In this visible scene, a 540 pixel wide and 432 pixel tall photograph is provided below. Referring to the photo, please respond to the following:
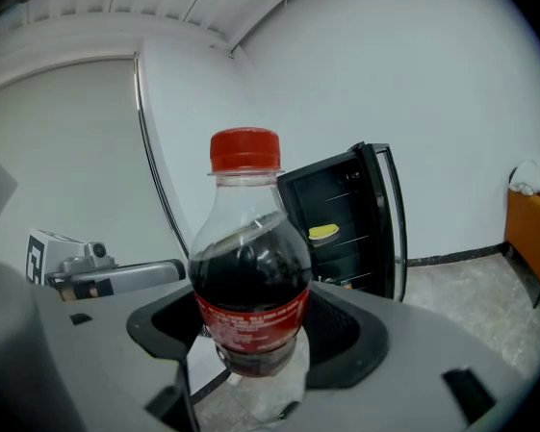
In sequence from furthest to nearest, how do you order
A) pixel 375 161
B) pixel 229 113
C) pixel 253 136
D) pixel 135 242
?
pixel 229 113 > pixel 135 242 > pixel 375 161 > pixel 253 136

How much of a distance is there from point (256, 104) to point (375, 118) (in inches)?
42.74

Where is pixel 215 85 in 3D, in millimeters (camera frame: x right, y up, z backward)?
(-444, 1113, -917)

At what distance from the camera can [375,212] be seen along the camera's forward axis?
0.541 m

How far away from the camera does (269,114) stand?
1220 millimetres

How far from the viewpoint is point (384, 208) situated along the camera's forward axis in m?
0.495

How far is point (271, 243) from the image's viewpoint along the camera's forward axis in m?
0.053

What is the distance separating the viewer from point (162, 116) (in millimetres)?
599

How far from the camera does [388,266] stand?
1.795 feet

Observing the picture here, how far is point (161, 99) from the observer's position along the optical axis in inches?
23.11

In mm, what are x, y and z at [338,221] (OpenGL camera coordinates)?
(416, -36, -851)

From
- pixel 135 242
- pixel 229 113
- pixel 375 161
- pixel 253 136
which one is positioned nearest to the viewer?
pixel 253 136

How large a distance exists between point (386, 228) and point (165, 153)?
109.5cm

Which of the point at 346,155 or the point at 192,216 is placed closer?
the point at 346,155

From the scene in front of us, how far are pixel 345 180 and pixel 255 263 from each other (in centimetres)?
76.8

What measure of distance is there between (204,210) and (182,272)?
72.2 cm

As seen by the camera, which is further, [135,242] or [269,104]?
[269,104]

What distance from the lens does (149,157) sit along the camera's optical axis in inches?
28.96

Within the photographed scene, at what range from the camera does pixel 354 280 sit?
28.68 inches

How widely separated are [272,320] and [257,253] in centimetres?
3.0

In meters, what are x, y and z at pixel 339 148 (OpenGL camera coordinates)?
(0.560, 0.530, -1.048)

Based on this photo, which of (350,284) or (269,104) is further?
(269,104)

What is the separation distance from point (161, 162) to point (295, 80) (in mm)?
1270
